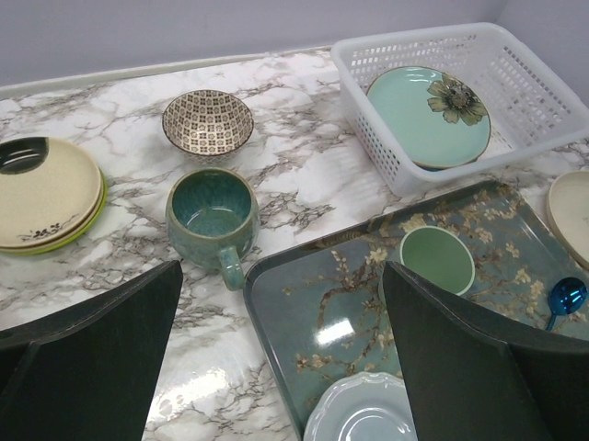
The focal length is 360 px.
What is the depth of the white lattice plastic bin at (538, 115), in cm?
59.3
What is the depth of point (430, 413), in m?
0.100
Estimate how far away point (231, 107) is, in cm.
50.7
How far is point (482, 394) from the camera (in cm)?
7.1
